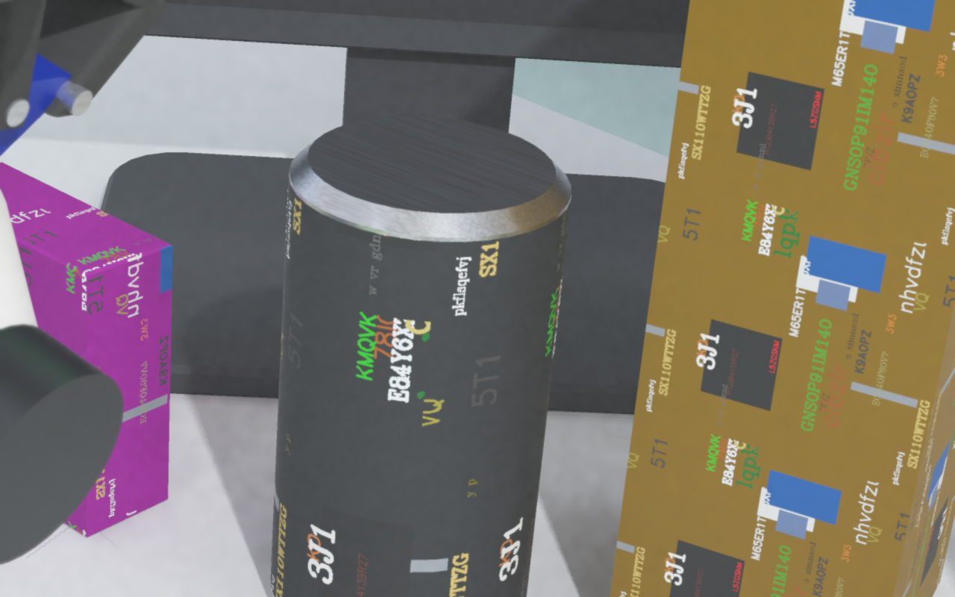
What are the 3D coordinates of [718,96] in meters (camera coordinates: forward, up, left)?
(0.437, 0.044, -0.052)

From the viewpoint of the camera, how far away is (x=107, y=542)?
20.97 inches

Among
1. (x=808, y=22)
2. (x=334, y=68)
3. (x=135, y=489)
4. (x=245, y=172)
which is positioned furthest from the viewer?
(x=334, y=68)

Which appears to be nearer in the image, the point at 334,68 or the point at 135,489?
the point at 135,489

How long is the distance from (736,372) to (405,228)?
0.276 ft

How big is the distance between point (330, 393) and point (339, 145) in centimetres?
5.8

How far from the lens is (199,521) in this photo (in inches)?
21.48

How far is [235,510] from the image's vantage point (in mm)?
552

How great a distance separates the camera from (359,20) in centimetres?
64.0

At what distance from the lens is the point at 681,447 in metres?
0.475

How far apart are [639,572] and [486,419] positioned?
61 mm

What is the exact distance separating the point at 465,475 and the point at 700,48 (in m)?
0.114

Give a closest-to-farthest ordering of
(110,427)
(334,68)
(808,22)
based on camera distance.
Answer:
(110,427), (808,22), (334,68)

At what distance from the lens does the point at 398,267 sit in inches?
17.46

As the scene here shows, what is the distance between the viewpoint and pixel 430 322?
449 millimetres

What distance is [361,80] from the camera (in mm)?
659

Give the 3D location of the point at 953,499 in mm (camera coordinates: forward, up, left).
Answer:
(525, -53, -124)

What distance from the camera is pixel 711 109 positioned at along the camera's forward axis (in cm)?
43.9

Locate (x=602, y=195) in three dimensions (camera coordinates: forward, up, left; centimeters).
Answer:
(74.6, 3.8, -4.6)

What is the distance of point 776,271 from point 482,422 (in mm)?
76

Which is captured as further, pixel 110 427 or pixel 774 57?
pixel 774 57

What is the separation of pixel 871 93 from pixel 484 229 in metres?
0.088

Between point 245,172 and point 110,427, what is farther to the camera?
point 245,172
